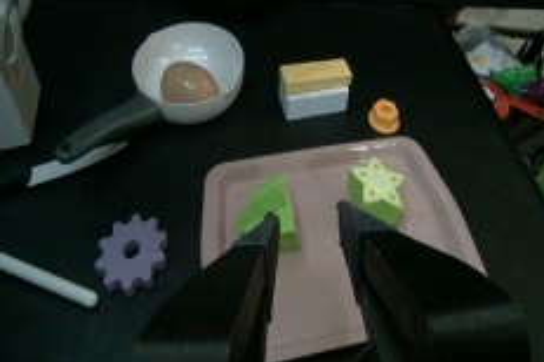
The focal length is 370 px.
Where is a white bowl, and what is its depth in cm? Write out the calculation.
Position in the image: (215, 52)
Edges: (133, 74), (243, 74)
Apparent span = 243 - 133 = 110 px
Actual span ≈ 11.9 cm
Depth = focal length * actual span / apparent span = 370 * 11.9 / 110 = 40.0 cm
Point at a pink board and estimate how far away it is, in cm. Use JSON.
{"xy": [422, 205], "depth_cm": 35.0}
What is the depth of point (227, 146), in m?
0.38
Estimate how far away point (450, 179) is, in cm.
37.2
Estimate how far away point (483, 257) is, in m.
0.33
